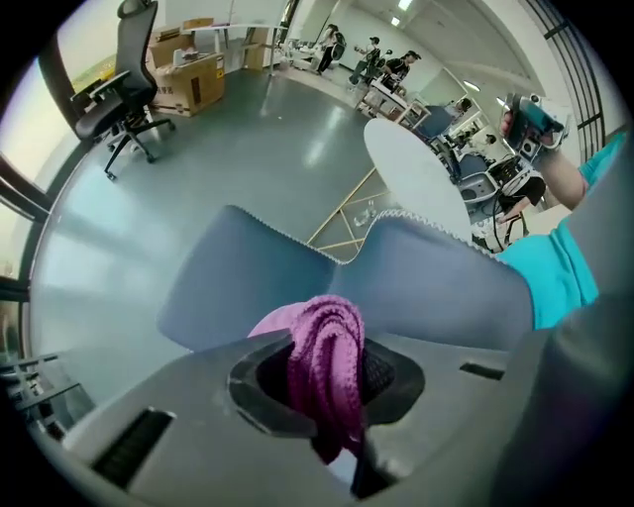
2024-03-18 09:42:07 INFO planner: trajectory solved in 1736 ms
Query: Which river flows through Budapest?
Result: The Danube
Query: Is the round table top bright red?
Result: No, the round table top is white.
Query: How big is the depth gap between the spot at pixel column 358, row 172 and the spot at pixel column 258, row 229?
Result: 92.2 cm
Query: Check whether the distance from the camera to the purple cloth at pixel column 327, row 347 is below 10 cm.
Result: yes
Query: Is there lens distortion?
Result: Yes, strong fisheye distortion.
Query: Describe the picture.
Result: A wide-angle view from a gripper holding a purple cloth shows a blue-grey chair, a round white table and an office-like room with people in the background.
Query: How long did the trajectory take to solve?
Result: It took 1736 ms to solve.
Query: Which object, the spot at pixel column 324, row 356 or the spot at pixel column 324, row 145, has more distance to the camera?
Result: the spot at pixel column 324, row 145
